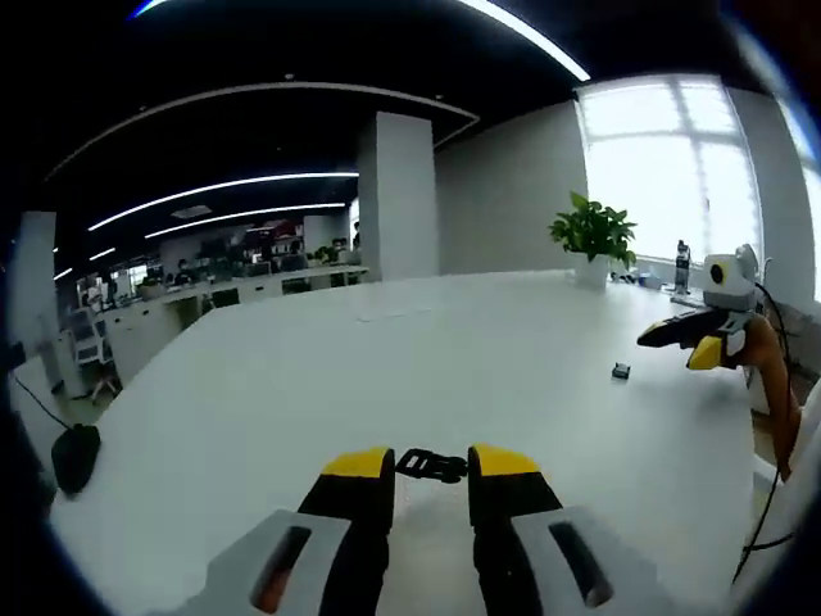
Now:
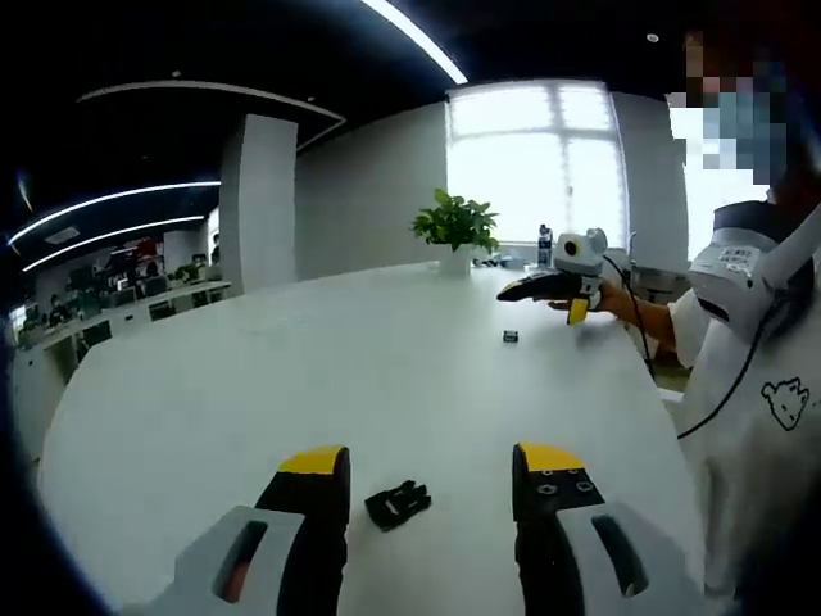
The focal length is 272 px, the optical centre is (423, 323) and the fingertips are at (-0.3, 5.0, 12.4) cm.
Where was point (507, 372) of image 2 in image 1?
[606, 411]
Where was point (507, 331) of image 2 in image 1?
[619, 364]
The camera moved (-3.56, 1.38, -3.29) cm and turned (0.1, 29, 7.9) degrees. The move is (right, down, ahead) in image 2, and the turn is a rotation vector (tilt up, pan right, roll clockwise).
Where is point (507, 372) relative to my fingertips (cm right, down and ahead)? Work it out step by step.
Match in image 1: (606, 411)
Lens distortion: too large to triangulate
Depth by eye ≈ 25.7 cm
Right of the camera ≈ 8.3 cm
Down from the camera ≈ 4.8 cm
Offset = (right, down, depth) − fingertips = (8.3, 4.8, 25.7) − (-0.3, 5.0, 12.4) = (8.6, -0.2, 13.3) cm
Between the fingers? no
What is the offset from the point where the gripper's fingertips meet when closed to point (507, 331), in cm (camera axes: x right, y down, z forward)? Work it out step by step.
Match in image 1: (619, 364)
Lens distortion: too large to triangulate
Depth by eye ≈ 35.4 cm
Right of the camera ≈ 11.3 cm
Down from the camera ≈ 1.1 cm
Offset = (right, down, depth) − fingertips = (11.3, 1.1, 35.4) − (-0.3, 5.0, 12.4) = (11.6, -3.9, 23.0) cm
Between the fingers? no
